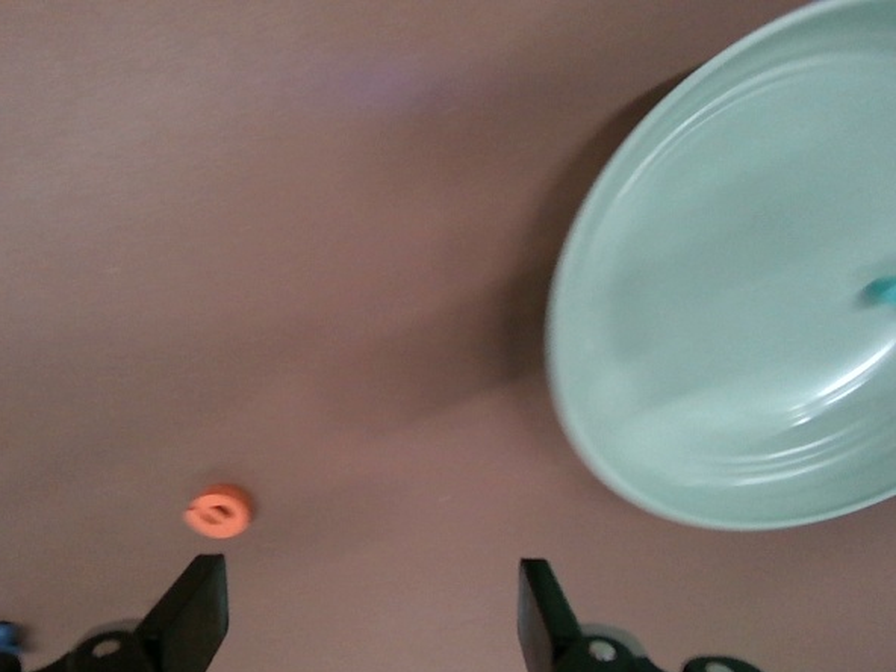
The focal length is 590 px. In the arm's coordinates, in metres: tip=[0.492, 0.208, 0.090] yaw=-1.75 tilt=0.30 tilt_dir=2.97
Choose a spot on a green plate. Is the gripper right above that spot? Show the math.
Green plate: pixel (722, 317)
Going straight down, the gripper lands at: (387, 413)
Gap right in the image ≈ 0.134 m
Gap up in the image ≈ 0.045 m
Image right, in the arm's axes = (cos(yaw), sin(yaw)) = (cos(-1.75), sin(-1.75)) = (-0.178, -0.984)
Image up, in the arm's axes = (-sin(yaw), cos(yaw)) = (0.984, -0.178)
Move = gap right · image right + gap up · image up = 0.134 · (-0.178, -0.984) + 0.045 · (0.984, -0.178) = (0.020, -0.140) m
New position = tip + move = (0.492, 0.208) + (0.020, -0.140) = (0.512, 0.068) m
Distance to move = √(0.020² + (-0.140)²) = 0.141 m
Lined up (within 0.02 m)? 0.141 ≥ 0.02, so no
